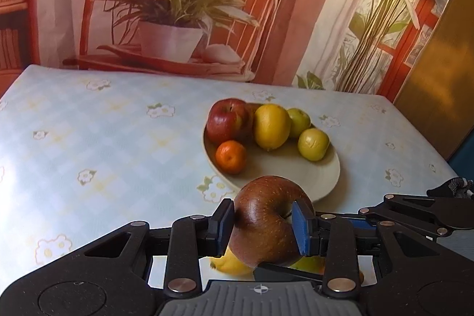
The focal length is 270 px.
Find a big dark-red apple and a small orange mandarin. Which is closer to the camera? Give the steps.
Big dark-red apple: at (267, 222), depth ≈ 15.1 cm
Small orange mandarin: at (231, 156), depth ≈ 32.3 cm
Compare the depths: 15.1 < 32.3
Closer to the camera: big dark-red apple
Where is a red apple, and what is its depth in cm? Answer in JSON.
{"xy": [227, 121], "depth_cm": 33.7}
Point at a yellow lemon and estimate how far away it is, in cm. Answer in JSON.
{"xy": [271, 126], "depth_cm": 36.4}
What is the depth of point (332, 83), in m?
0.740
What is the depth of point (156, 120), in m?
0.381
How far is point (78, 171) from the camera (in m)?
0.274
